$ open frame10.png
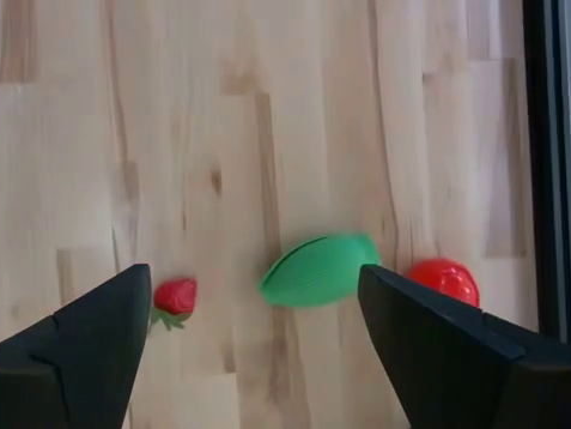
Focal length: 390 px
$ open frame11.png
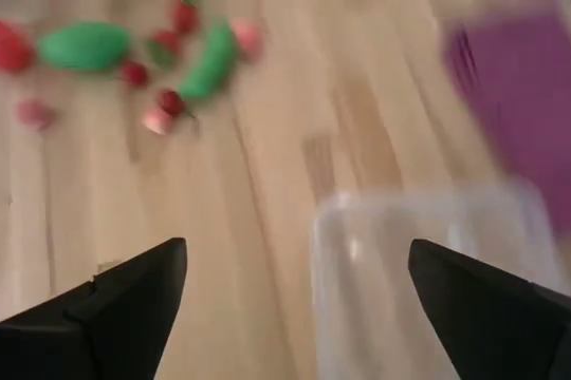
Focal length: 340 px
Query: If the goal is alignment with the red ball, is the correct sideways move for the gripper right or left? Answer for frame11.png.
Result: left
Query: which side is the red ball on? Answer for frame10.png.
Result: right
